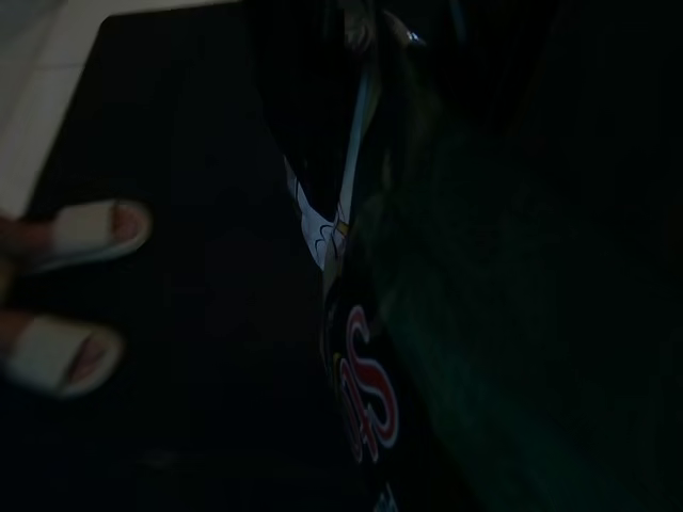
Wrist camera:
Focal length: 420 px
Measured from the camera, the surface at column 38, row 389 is 54.6 cm away.
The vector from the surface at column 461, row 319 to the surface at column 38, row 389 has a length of 65.2 cm.
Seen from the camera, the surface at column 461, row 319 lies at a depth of 6.5 cm.
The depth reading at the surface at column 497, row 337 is 6.1 cm.
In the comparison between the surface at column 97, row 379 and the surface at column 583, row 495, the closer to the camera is the surface at column 583, row 495.
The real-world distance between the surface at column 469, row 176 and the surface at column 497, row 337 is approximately 2.5 cm.
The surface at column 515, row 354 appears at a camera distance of 5.9 cm.
